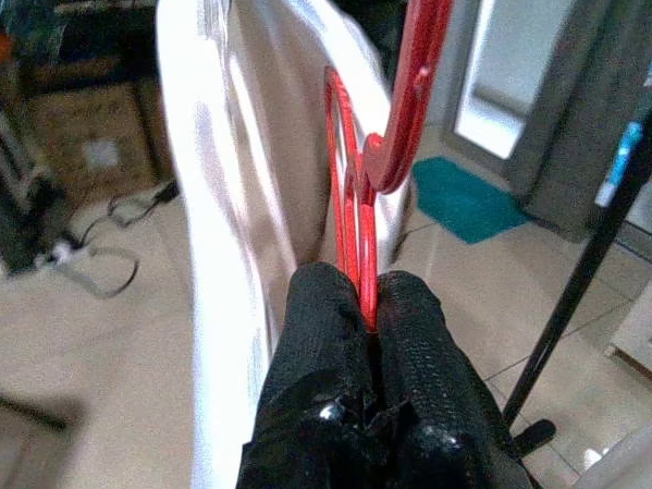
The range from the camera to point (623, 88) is 108.9 cm.
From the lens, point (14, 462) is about 87.6 cm away.
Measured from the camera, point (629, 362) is 103.6 cm away.
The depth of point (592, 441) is 92.1 cm.
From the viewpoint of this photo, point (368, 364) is 6.7 cm away.
